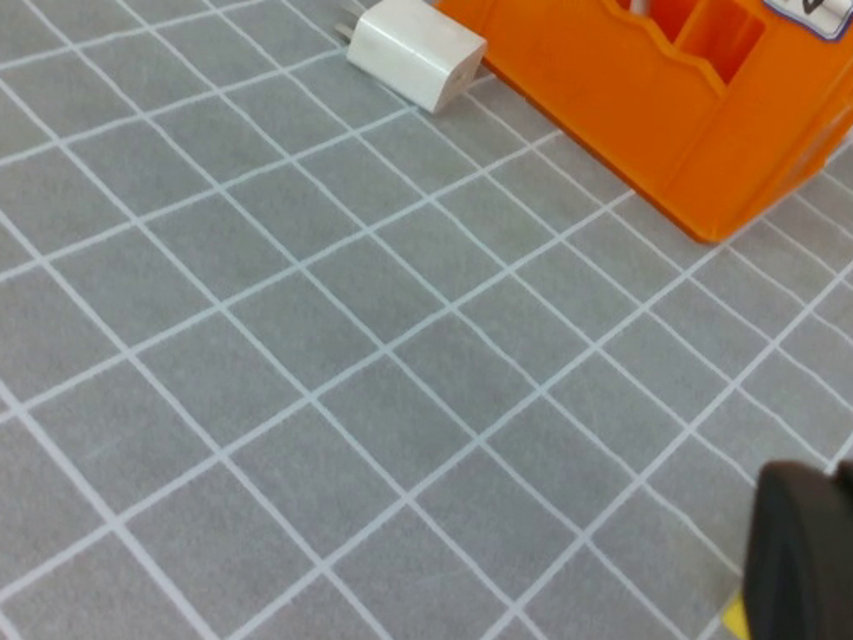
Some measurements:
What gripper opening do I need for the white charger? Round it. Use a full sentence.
Width-wise, the white charger comes in at 0.04 metres.
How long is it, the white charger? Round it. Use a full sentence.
A ruler laid along the white charger would read about 0.06 metres.
